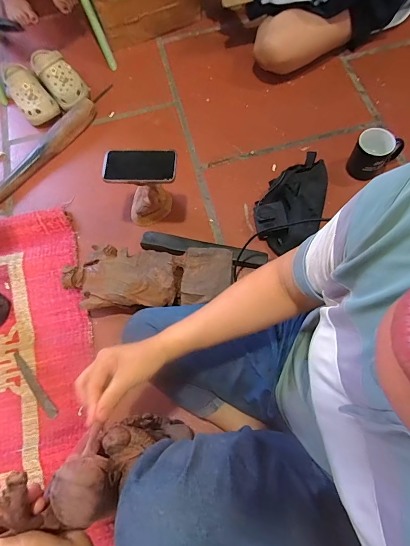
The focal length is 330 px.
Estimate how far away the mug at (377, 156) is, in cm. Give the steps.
Edges: (389, 130), (356, 179)
True span: about 14.2 cm
Span in pixels = sqrt((389 - 356)^2 + (179 - 130)^2) = 59 px
Distance from the camera = focal length * true span / span in pixels = 330 * 14.2 / 59 = 79.4 cm
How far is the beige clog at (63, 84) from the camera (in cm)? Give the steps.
Edges: (37, 50), (78, 102)
True span: about 18.7 cm
Span in pixels = sqrt((78 - 37)^2 + (102 - 50)^2) = 66 px
Distance from the camera = focal length * true span / span in pixels = 330 * 18.7 / 66 = 93.5 cm
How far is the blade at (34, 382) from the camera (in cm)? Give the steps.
Edges: (13, 354), (55, 417)
True span: about 16.3 cm
Span in pixels = sqrt((55 - 13)^2 + (417 - 354)^2) = 76 px
Distance from the camera = focal length * true span / span in pixels = 330 * 16.3 / 76 = 70.8 cm
